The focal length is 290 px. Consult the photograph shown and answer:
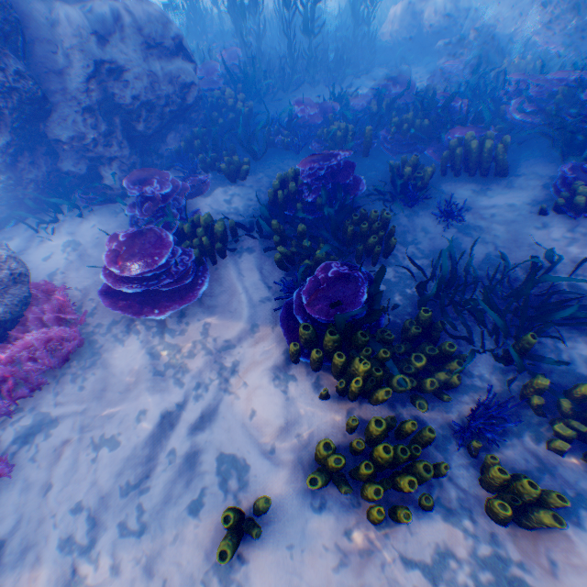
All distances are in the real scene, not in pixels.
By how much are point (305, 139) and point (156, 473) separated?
8521mm

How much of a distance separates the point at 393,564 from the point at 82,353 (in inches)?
182

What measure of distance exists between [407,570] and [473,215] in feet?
17.6

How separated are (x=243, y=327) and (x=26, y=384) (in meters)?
2.86

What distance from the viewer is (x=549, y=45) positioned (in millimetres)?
9742

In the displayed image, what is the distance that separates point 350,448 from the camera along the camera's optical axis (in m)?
3.17

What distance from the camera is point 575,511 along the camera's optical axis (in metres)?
2.83

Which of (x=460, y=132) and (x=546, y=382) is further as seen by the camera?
(x=460, y=132)

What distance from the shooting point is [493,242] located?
4941mm

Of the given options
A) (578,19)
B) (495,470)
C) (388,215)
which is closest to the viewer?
(495,470)

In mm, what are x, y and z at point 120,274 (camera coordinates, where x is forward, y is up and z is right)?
(4297, 275, -2531)

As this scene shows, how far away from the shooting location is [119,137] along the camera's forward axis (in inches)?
243

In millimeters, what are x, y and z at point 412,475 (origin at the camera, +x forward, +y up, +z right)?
(2686, -1666, 1087)

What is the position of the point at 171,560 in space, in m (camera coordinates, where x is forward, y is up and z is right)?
(2.82, -2.57, -1.18)

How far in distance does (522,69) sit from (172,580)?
46.7 feet

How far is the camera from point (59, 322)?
443cm

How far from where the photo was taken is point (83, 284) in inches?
202

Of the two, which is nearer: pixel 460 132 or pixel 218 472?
pixel 218 472

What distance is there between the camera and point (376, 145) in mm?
7586

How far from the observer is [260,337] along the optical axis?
4297 millimetres

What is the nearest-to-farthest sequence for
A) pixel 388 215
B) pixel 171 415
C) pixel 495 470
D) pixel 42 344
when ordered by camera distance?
pixel 495 470, pixel 171 415, pixel 42 344, pixel 388 215

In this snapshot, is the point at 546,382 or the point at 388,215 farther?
the point at 388,215

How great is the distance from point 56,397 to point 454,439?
5040 mm
